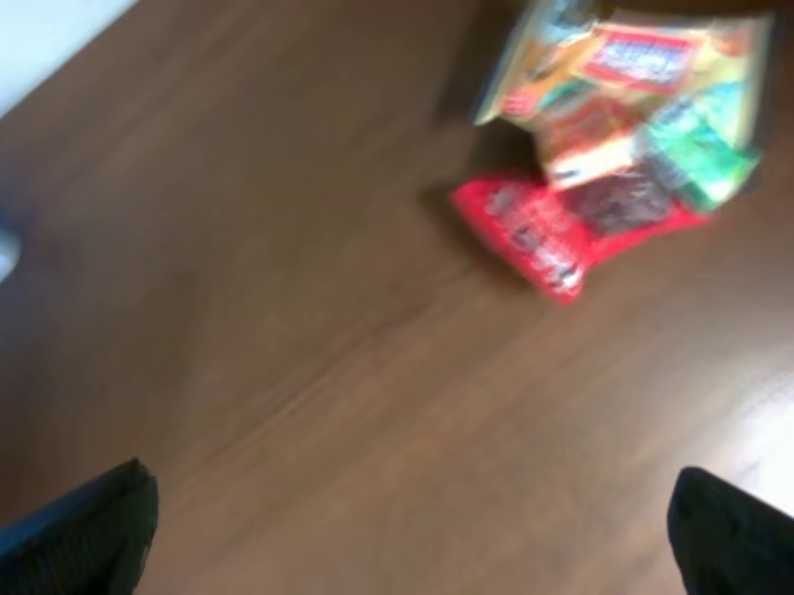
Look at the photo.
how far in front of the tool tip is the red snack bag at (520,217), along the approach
It's 30.6cm.

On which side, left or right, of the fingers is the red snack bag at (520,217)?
Right, judging by the image.

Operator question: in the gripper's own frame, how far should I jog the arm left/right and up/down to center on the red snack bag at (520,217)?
You'd move 7.7cm to the right and 3.9cm down.

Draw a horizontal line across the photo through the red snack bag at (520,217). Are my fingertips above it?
No.

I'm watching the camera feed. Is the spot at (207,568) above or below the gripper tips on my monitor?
The spot at (207,568) appears below the gripper tips in the camera image.

